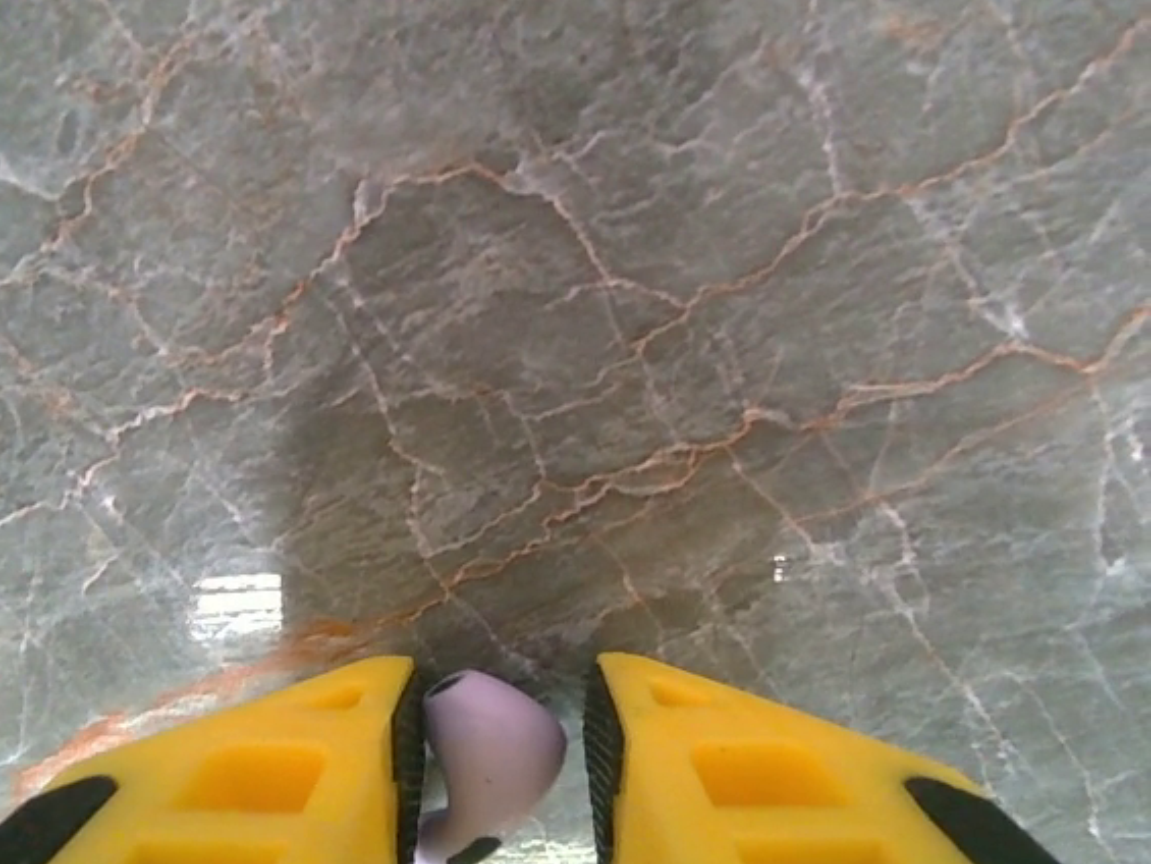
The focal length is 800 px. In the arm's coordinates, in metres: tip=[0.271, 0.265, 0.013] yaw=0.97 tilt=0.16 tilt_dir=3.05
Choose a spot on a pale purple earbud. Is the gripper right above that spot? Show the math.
Pale purple earbud: pixel (491, 761)
Going straight down, the gripper lands at: (510, 690)
Offset right in the picture: about -0.002 m
Offset up in the picture: about -0.003 m
Picture right, in the arm's axes = (cos(yaw), sin(yaw)) = (cos(0.97), sin(0.97)) = (0.565, 0.825)
Picture up, in the arm's axes = (-sin(yaw), cos(yaw)) = (-0.825, 0.565)
Move = offset right * picture right + offset up * picture up = -0.002 * (0.565, 0.825) + (-0.003) * (-0.825, 0.565) = (0.001, -0.003) m
Target = tip + move = (0.271, 0.265) + (0.001, -0.003) = (0.272, 0.262) m
Distance to move = sqrt(0.001^2 + (-0.003)^2) = 0.003 m
Lined up (within 0.02 m)? 0.003 < 0.02, so yes
